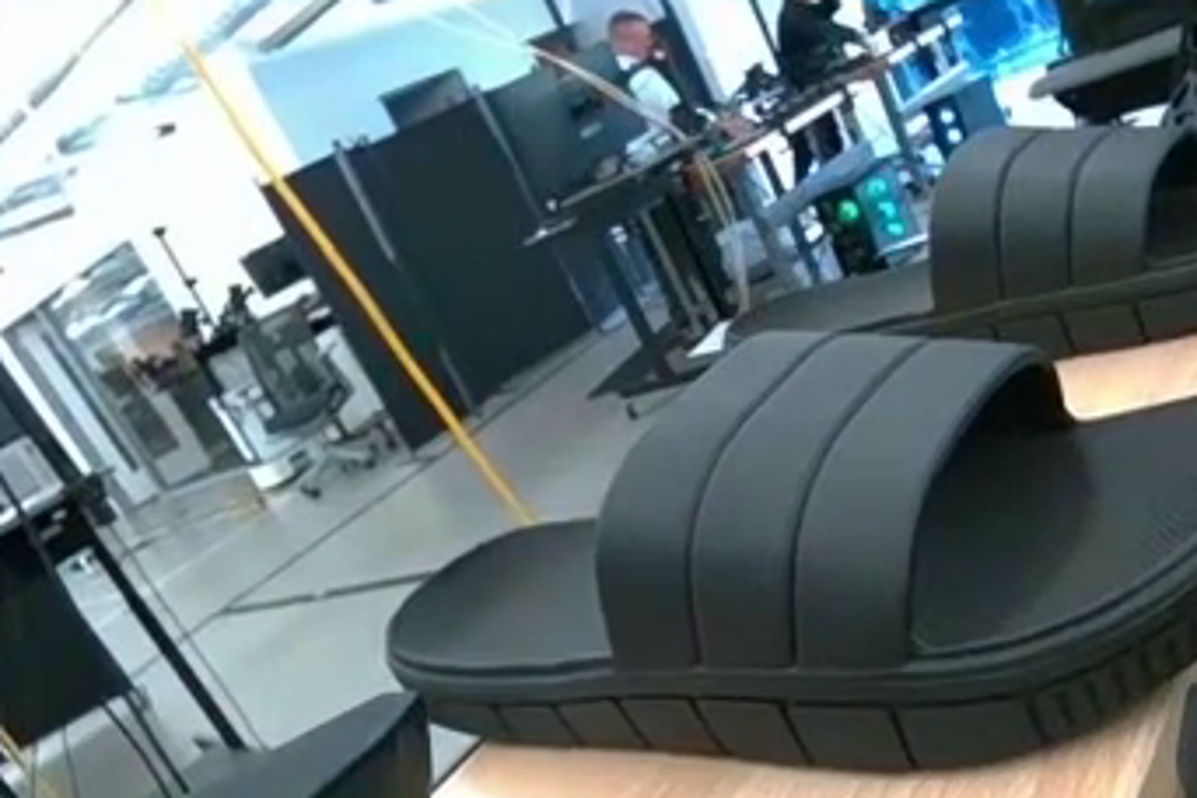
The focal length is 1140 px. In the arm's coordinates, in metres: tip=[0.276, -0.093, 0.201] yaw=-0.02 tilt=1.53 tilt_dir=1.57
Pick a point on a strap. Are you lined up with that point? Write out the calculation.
Strap: at (764, 502)
Going straight down, the gripper lands: below the image
Gap right in the image ≈ -0.007 m
Gap up in the image ≈ 0.129 m
Image right, in the arm's axes = (cos(yaw), sin(yaw)) = (cos(-0.02), sin(-0.02)) = (1.000, -0.020)
Image up, in the arm's axes = (-sin(yaw), cos(yaw)) = (0.020, 1.000)
Move = gap right × image right + gap up × image up = -0.007 × (1.000, -0.020) + 0.129 × (0.020, 1.000) = (-0.004, 0.129) m
New position = tip + move = (0.276, -0.093) + (-0.004, 0.129) = (0.272, 0.036) m
Length of the move = √((-0.004)² + 0.129²) = 0.129 m
Lined up (within 0.02 m)? 0.129 ≥ 0.02, so no
